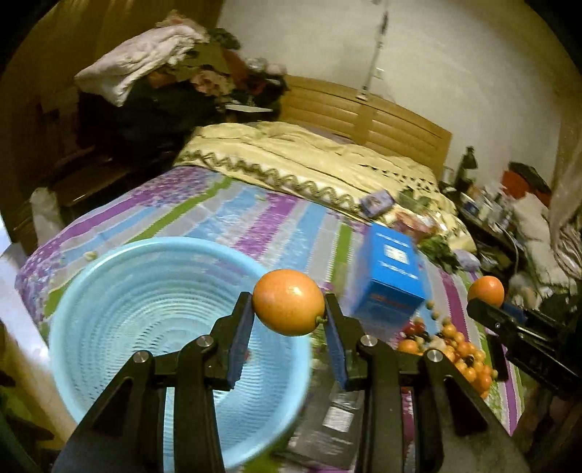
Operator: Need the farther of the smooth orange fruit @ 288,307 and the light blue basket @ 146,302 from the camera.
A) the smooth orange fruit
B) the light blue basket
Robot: B
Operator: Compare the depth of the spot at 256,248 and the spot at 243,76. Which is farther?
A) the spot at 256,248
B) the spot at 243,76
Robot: B
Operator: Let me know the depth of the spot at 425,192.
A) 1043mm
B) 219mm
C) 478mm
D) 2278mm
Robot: A
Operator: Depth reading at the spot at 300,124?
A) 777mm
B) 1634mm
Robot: B
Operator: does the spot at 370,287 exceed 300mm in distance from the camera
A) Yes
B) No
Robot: B
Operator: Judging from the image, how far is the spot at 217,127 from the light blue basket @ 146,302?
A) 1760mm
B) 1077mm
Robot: B
